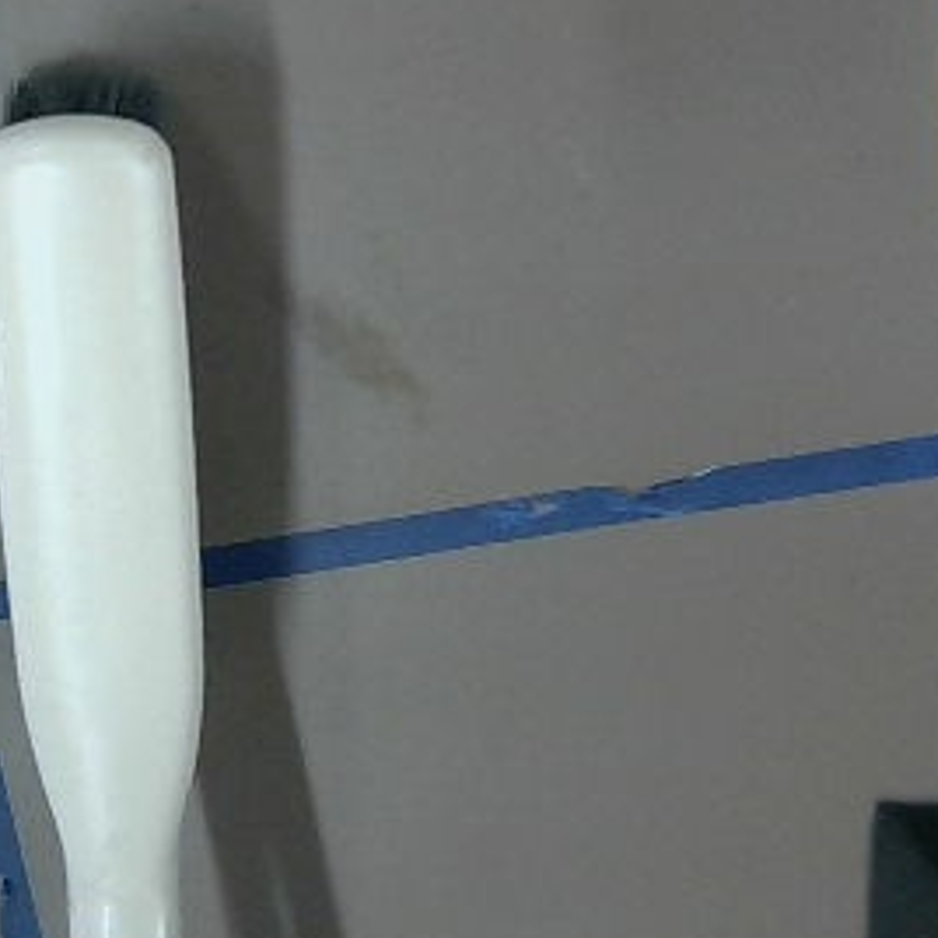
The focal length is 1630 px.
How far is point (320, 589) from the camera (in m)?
0.370
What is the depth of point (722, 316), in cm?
35.2
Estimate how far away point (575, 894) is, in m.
0.384
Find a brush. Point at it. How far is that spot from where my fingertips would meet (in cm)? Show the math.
Where the fingertips would meet: pixel (361, 848), depth ≈ 16.0 cm
Brush: pixel (75, 211), depth ≈ 29.7 cm
Ahead = object depth − fingertip depth = 29.7 − 16.0 = 13.7 cm
Right of the fingertips ≈ -4.2 cm
Down from the fingertips ≈ -6.7 cm
Distance = √(ahead² + right² + down²) = √(13.7² + (-4.2)² + (-6.7)²) = 15.8 cm
